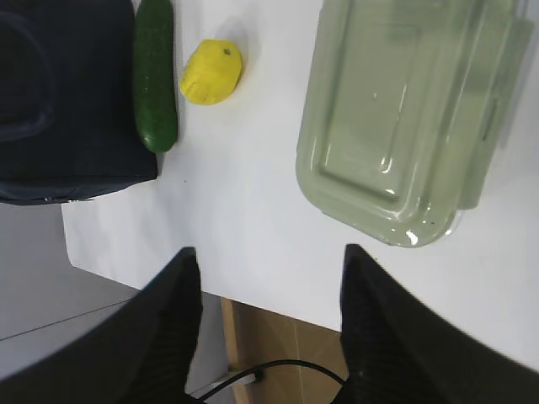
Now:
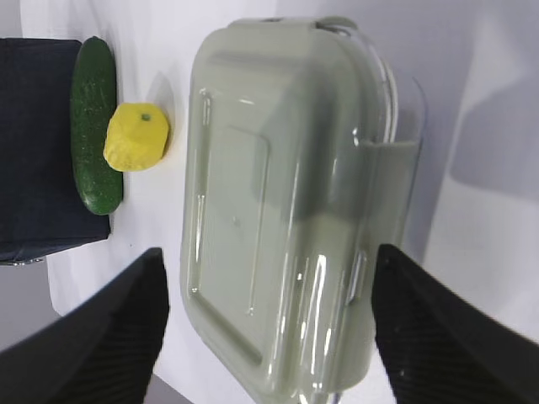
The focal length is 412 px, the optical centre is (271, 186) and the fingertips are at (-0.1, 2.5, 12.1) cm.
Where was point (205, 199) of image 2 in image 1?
[340, 89]
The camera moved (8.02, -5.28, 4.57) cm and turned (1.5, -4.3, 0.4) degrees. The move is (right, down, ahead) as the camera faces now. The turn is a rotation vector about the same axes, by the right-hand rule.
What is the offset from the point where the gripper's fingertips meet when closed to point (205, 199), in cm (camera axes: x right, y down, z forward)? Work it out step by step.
Match in image 1: (340, 89)
Lens distortion: small
With the camera's turn undone = (340, 89) rotated by (-1.5, 4.3, -0.4) degrees = (371, 98)
Shift in x = 371 - 205 = 166 px
Pixels from centre = 371 - 271 = 100 px
Depth = (focal length * move right - pixels from centre * move ahead) / shift = (412 * 8.02 - 100 * 4.57) / 166 = (3304.24 - 457) / 166 = 2847.24 / 166 = 17.2 cm
Right of the camera = (x - centre x) * depth / focal length = (205 - 271) * 17.2 / 412 = -2.8 cm
Down from the camera = (y - centre y) * depth / focal length = (199 - 186) * 17.2 / 412 = 0.5 cm
From the fingertips = (right, down, depth) - fingertips = (-2.8, 0.5, 17.2) - (-0.1, 2.5, 12.1) = (-2.7, -2.0, 5.1) cm
Would the fingertips close on that exact spot? no
